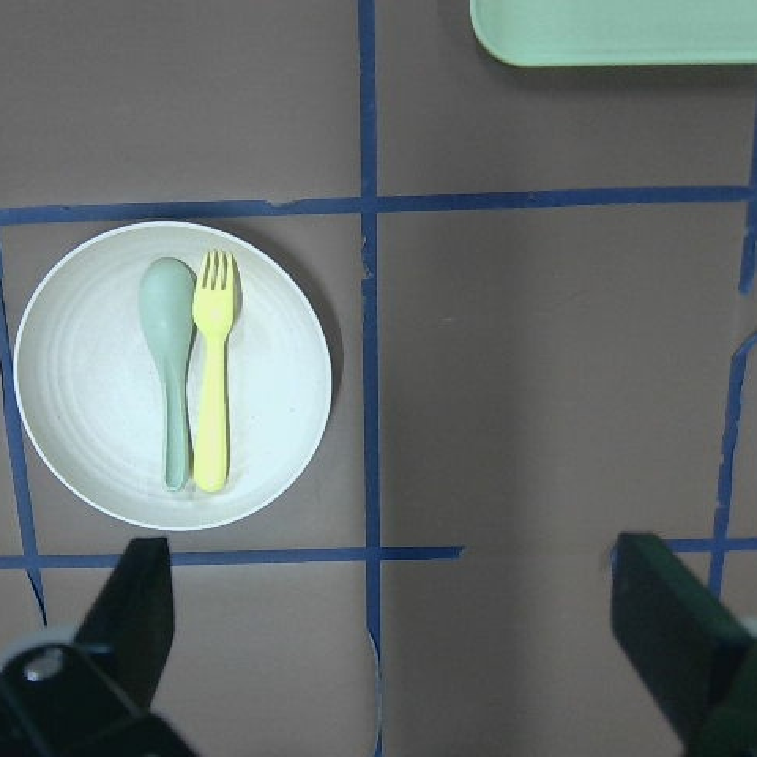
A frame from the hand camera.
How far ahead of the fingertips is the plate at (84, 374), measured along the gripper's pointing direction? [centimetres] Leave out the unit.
32.0
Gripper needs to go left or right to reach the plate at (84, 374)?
left
